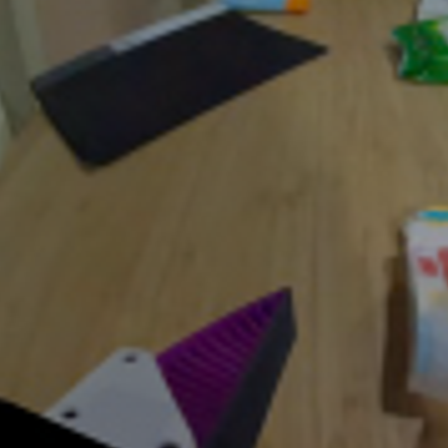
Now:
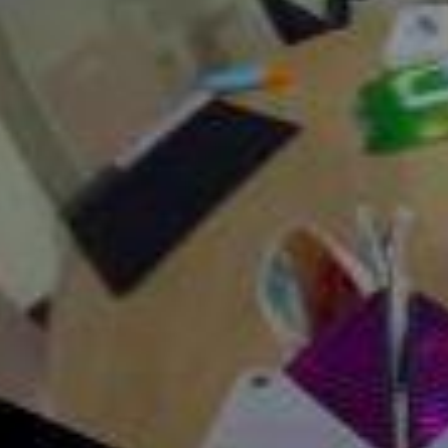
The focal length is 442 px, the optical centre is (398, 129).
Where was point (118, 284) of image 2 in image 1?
[91, 158]
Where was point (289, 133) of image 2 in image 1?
[314, 53]
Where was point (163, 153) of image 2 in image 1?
[167, 45]
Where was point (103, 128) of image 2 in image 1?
[79, 44]
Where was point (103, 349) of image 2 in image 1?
[53, 223]
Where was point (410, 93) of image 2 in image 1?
out of view
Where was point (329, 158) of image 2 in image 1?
[360, 79]
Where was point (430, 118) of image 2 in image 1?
out of view
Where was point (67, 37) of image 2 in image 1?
out of view
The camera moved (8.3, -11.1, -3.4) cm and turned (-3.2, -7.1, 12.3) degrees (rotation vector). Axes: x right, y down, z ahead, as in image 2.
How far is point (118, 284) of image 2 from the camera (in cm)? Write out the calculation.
Match in image 1: (91, 158)
Lens distortion: too large to triangulate
Estimated depth ~ 38.3 cm
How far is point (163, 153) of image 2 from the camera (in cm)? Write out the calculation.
Match in image 1: (167, 45)
Lens distortion: too large to triangulate
Estimated depth ~ 56.2 cm
